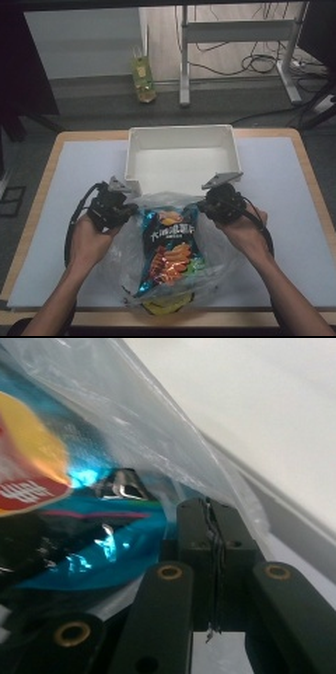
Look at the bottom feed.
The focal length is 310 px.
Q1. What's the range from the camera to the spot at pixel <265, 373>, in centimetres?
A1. Approximately 22 centimetres.

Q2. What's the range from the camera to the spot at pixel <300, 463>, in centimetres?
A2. Approximately 19 centimetres.

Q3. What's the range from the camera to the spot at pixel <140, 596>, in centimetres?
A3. Approximately 6 centimetres.

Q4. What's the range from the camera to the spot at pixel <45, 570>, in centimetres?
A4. Approximately 9 centimetres.

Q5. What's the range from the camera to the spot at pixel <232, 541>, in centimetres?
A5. Approximately 8 centimetres.

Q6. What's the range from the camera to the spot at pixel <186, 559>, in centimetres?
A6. Approximately 8 centimetres.

